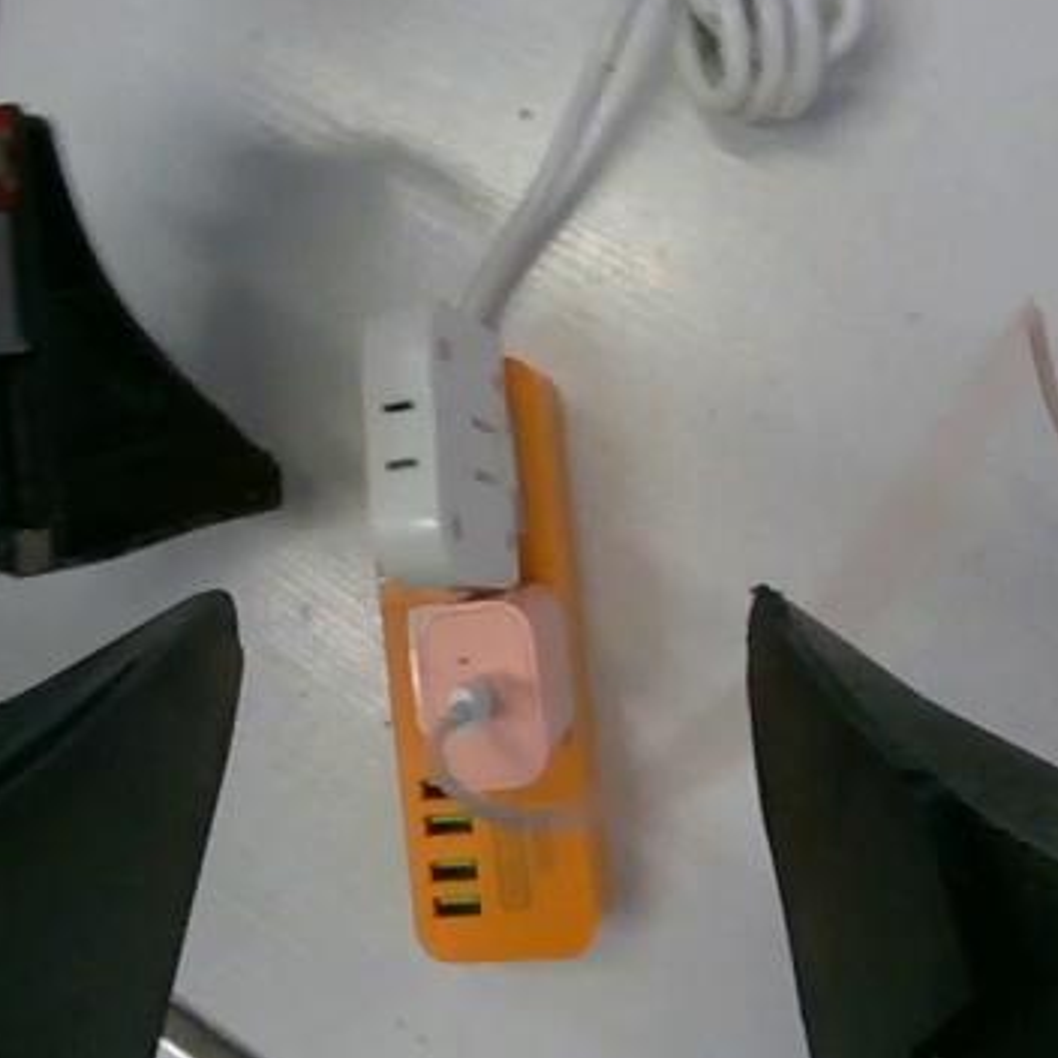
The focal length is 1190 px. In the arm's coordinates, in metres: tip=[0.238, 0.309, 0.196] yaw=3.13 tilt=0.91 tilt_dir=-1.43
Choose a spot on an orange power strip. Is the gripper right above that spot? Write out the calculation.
Orange power strip: at (500, 894)
Spot straight below the gripper: (646, 556)
Offset right in the image ≈ -0.034 m
Offset up in the image ≈ -0.086 m
Image right, in the arm's axes = (cos(yaw), sin(yaw)) = (cos(3.13), sin(3.13)) = (-1.000, 0.012)
Image up, in the arm's axes = (-sin(yaw), cos(yaw)) = (-0.012, -1.000)
Move = offset right · image right + offset up · image up = -0.034 · (-1.000, 0.012) + (-0.086) · (-0.012, -1.000) = (0.035, 0.086) m
Goal = tip + move = (0.238, 0.309) + (0.035, 0.086) = (0.273, 0.395) m
Length of the move = √(0.035² + 0.086²) = 0.093 m
Lined up (within 0.02 m)? 0.093 ≥ 0.02, so no
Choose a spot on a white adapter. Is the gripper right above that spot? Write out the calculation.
White adapter: at (440, 458)
Spot straight below the gripper: (646, 556)
Offset right in the image ≈ -0.034 m
Offset up in the image ≈ 0.025 m
Image right, in the arm's axes = (cos(yaw), sin(yaw)) = (cos(3.13), sin(3.13)) = (-1.000, 0.012)
Image up, in the arm's axes = (-sin(yaw), cos(yaw)) = (-0.012, -1.000)
Move = offset right · image right + offset up · image up = -0.034 · (-1.000, 0.012) + 0.025 · (-0.012, -1.000) = (0.034, -0.025) m
Goal = tip + move = (0.238, 0.309) + (0.034, -0.025) = (0.272, 0.284) m
Length of the move = √(0.034² + (-0.025)²) = 0.042 m
Lined up (within 0.02 m)? 0.042 ≥ 0.02, so no
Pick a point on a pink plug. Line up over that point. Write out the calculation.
Pink plug: at (494, 659)
Spot straight below the gripper: (646, 556)
Offset right in the image ≈ -0.026 m
Offset up in the image ≈ -0.020 m
Image right, in the arm's axes = (cos(yaw), sin(yaw)) = (cos(3.13), sin(3.13)) = (-1.000, 0.012)
Image up, in the arm's axes = (-sin(yaw), cos(yaw)) = (-0.012, -1.000)
Move = offset right · image right + offset up · image up = -0.026 · (-1.000, 0.012) + (-0.020) · (-0.012, -1.000) = (0.026, 0.020) m
Goal = tip + move = (0.238, 0.309) + (0.026, 0.020) = (0.264, 0.329) m
Length of the move = √(0.026² + 0.020²) = 0.033 m
Already lined up (within 0.02 m)? 0.033 ≥ 0.02, so no
